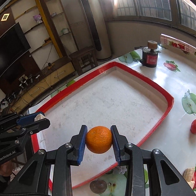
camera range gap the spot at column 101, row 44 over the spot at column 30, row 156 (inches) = 58.6
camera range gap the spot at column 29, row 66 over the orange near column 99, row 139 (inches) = 53.7
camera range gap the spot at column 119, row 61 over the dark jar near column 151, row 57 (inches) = 2.2
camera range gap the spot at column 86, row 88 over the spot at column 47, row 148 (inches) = 3.7
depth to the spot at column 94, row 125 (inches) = 7.2
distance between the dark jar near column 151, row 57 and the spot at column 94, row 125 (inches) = 10.6
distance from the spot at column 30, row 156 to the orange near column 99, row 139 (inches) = 8.2
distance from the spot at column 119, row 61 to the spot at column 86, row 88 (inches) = 6.0
